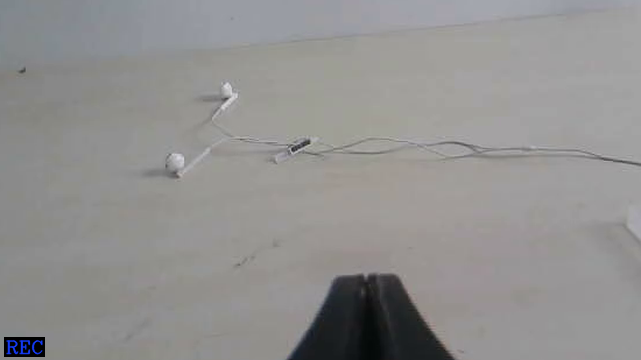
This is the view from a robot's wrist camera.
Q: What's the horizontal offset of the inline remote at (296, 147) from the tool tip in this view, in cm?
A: 5.5 to the left
